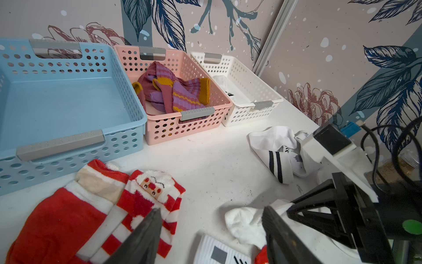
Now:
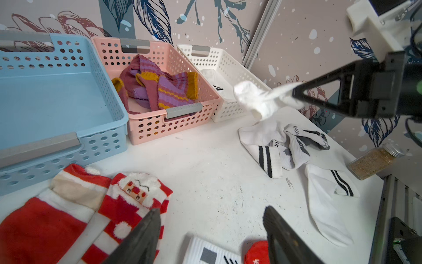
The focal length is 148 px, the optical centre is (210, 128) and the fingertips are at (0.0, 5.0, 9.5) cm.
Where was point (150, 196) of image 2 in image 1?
[165, 192]
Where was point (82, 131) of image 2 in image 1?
[107, 129]
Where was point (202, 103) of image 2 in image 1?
[214, 107]
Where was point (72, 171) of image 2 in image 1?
[95, 165]
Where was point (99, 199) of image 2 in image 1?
[117, 193]
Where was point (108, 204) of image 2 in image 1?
[126, 198]
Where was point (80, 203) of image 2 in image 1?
[101, 196]
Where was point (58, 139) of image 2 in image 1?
[86, 135]
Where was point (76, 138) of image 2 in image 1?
[102, 134]
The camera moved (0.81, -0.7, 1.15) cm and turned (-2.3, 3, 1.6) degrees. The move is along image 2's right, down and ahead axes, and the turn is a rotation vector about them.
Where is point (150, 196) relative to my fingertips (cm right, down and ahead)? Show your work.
Match in image 1: (165, 192)
Lens distortion: small
With the camera's turn undone = (165, 192) rotated by (2.3, -3, -1.6) degrees = (159, 187)
Shift in x = 159 - 150 = 9 px, too small to triangulate
Depth by eye ~ 20.8 cm
Right of the camera ~ -8.3 cm
Down from the camera ~ 8.8 cm
From the fingertips = (right, down, depth) - fingertips = (-8.3, 8.8, 20.8) - (0.0, 5.0, 9.5) = (-8.3, 3.8, 11.3) cm
Would closing now pinch that exact spot? no
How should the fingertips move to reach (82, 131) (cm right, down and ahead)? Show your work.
Match in image 1: (107, 129)
Lens distortion: small
With the camera's turn undone = (107, 129) rotated by (2.3, -3, -1.6) degrees = (95, 126)
Shift in x = 95 - 82 = 13 px
Pixels from centre = 95 - 210 = -115 px
Depth = (focal length * move right - pixels from centre * move ahead) / shift = (148 * 0.81 - (-115) * 1.15) / 13 = (119.88 - (-132.25)) / 13 = 252.13 / 13 = 19.4 cm
Right of the camera = (x - centre x) * depth / focal length = (82 - 210) * 19.4 / 148 = -16.8 cm
Down from the camera = (y - centre y) * depth / focal length = (131 - 128) * 19.4 / 148 = 0.4 cm
From the fingertips = (right, down, depth) - fingertips = (-16.8, 0.4, 19.4) - (0.0, 5.0, 9.5) = (-16.8, -4.6, 9.9) cm
Would closing now pinch that exact spot? no
